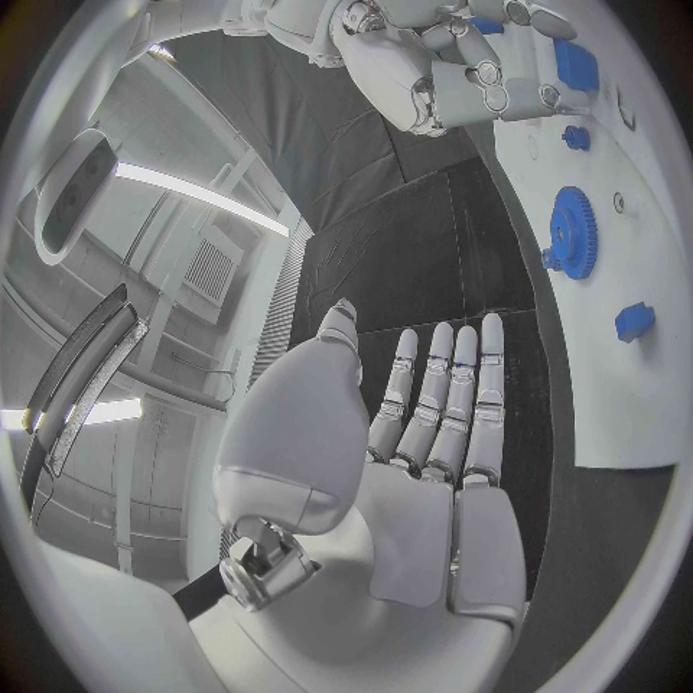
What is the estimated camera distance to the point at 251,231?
2.16 m

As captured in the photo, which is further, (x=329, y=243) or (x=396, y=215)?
(x=329, y=243)

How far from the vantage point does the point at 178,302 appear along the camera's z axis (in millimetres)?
1782

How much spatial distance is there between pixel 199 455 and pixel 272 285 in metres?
1.94

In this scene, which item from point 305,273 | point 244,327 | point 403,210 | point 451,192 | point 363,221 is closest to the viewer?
point 451,192

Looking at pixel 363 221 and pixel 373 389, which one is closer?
pixel 373 389

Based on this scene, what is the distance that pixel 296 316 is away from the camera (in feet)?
4.71

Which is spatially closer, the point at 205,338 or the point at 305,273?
the point at 305,273

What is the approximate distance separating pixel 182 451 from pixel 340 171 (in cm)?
306.5

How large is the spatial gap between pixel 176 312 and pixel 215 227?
3.217ft

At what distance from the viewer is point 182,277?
1608mm

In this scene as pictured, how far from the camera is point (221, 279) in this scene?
2.12m

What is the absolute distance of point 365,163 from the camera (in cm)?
101.2

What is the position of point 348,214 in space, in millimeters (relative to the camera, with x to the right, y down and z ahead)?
(5, -805, 1350)

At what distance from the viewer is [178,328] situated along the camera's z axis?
1875 millimetres

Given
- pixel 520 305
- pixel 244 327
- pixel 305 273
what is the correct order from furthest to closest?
1. pixel 244 327
2. pixel 305 273
3. pixel 520 305

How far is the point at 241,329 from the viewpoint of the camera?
6.619ft

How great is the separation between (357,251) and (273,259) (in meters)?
1.38

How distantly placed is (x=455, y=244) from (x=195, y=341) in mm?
2749

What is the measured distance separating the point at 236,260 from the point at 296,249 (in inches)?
40.59

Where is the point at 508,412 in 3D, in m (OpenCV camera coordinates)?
(0.497, 0.162, 0.471)

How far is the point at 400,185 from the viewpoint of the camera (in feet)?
3.48

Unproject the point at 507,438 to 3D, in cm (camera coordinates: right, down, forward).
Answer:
(48.4, 22.2, 45.3)
